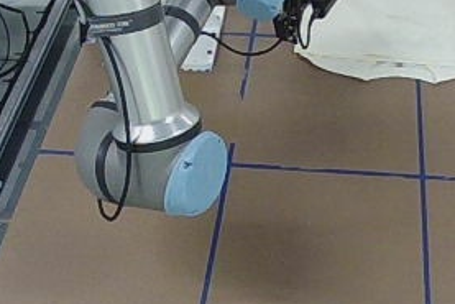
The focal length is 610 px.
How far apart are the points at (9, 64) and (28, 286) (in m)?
1.647
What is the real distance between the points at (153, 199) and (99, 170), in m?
0.090
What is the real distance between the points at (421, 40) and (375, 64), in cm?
14.2
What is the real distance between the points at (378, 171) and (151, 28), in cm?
64.2
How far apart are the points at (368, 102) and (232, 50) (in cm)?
35.6
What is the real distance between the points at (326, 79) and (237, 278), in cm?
53.2
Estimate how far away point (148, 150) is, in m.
0.762
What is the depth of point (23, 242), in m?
1.149
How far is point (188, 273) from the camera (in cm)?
111.3
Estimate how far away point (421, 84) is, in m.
1.391
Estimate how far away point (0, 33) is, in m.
2.547
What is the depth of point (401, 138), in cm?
129.9
